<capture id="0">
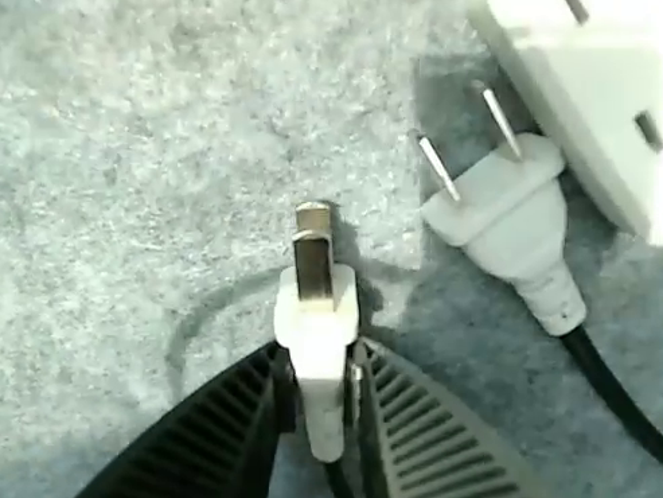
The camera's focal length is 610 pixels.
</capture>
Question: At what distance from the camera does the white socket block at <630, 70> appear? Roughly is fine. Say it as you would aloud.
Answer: Three inches

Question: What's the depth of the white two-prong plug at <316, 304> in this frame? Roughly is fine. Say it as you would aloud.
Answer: Four inches

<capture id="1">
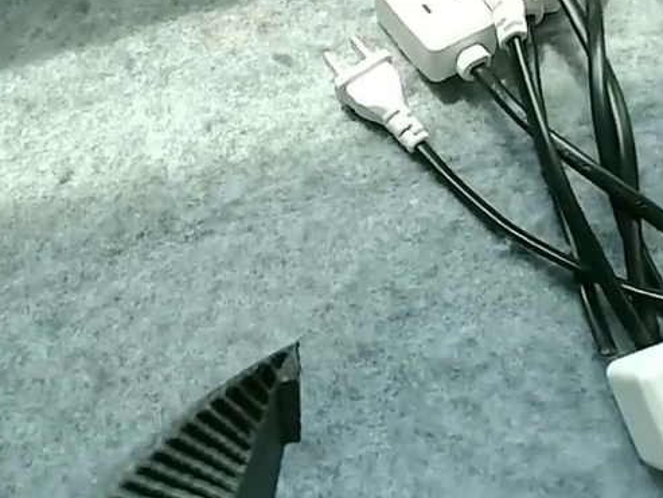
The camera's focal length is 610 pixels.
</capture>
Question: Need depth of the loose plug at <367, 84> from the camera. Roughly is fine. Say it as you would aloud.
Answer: Nine inches

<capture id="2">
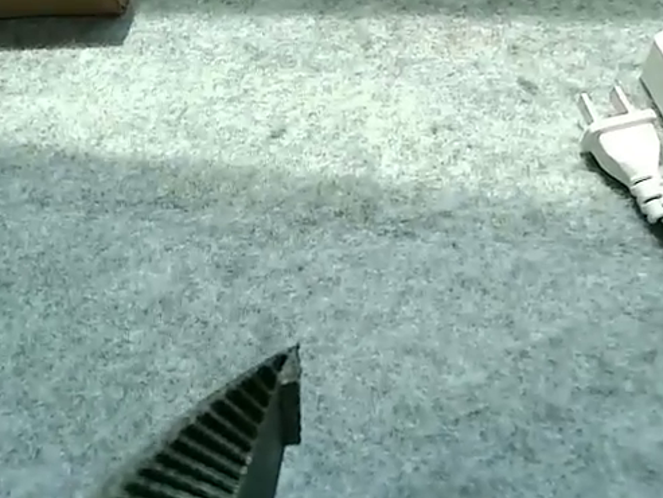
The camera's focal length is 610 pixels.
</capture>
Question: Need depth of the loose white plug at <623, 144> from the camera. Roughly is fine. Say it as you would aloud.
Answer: Eight inches

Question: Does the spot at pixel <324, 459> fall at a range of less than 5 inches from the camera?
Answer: No

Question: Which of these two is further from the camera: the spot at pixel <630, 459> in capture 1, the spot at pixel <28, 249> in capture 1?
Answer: The spot at pixel <28, 249> in capture 1

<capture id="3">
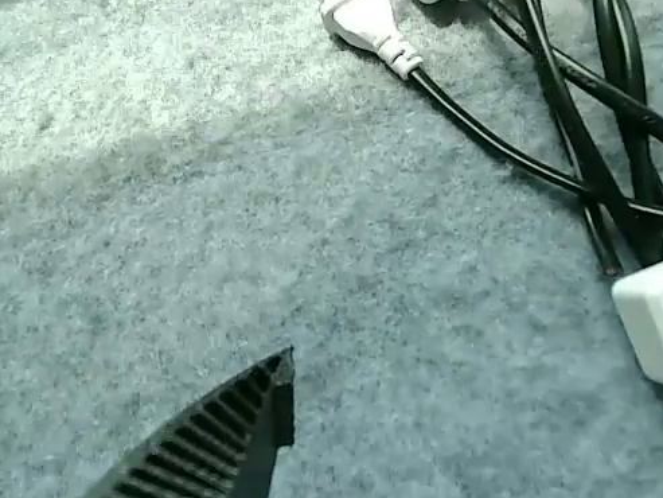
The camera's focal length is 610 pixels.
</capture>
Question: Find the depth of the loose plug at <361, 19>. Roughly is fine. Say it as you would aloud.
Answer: Eight inches

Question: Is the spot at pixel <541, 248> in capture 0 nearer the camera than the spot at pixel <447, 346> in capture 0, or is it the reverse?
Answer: The spot at pixel <541, 248> in capture 0

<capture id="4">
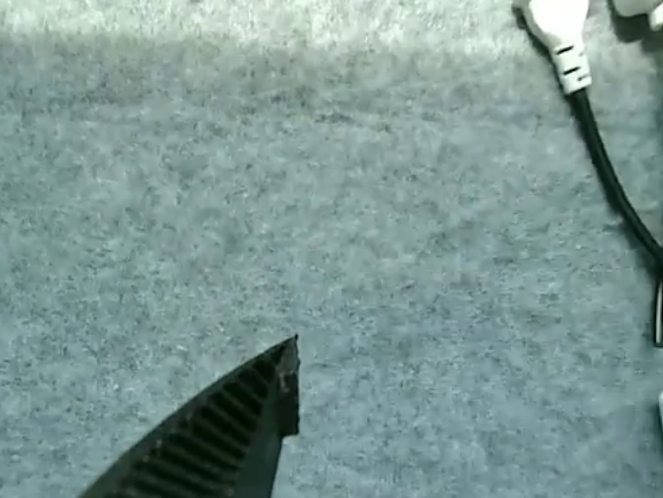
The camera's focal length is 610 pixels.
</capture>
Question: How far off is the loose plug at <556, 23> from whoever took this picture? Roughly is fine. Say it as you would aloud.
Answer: Eight inches

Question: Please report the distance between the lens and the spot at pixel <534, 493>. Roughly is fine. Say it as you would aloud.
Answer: Nine inches

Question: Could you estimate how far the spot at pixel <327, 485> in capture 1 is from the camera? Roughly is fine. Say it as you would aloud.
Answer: Seven inches

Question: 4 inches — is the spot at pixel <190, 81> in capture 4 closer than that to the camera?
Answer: No

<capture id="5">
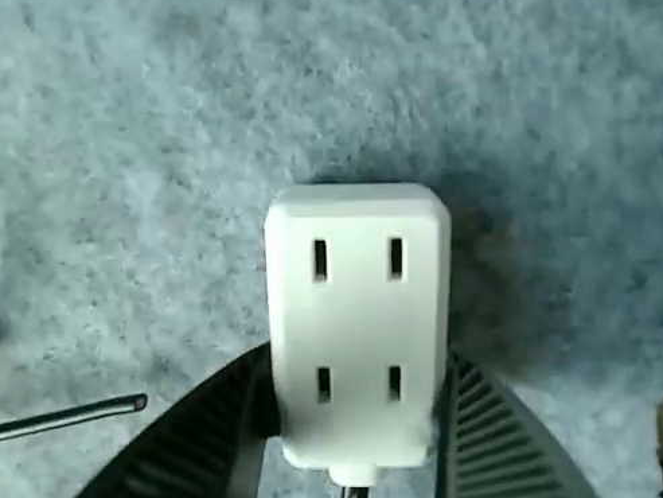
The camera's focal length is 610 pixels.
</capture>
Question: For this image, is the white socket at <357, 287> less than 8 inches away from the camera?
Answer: Yes

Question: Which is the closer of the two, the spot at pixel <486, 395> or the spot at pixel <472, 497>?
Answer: The spot at pixel <472, 497>

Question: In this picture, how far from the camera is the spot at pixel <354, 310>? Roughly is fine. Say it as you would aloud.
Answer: Four inches

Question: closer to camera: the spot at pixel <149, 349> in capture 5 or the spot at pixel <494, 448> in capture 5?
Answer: The spot at pixel <494, 448> in capture 5

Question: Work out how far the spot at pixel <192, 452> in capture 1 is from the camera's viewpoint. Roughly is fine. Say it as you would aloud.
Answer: Four inches

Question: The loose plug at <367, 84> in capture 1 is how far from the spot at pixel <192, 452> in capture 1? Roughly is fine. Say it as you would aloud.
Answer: Six inches

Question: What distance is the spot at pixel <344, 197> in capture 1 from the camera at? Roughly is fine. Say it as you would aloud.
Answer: Eight inches

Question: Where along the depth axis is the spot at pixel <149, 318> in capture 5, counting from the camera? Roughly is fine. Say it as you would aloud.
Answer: Five inches

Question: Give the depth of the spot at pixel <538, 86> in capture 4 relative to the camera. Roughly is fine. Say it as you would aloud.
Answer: Nine inches

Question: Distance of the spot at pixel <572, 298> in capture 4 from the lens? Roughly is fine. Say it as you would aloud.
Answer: Nine inches

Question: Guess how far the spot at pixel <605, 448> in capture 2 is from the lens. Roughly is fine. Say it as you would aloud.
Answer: Seven inches

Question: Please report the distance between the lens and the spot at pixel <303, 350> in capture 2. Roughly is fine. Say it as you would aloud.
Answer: Seven inches

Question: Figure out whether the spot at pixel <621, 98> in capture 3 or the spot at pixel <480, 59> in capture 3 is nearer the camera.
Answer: The spot at pixel <621, 98> in capture 3

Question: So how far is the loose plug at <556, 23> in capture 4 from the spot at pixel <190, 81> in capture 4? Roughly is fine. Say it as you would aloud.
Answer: Five inches

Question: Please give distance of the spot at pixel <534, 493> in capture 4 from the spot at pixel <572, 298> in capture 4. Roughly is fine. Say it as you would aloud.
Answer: Three inches

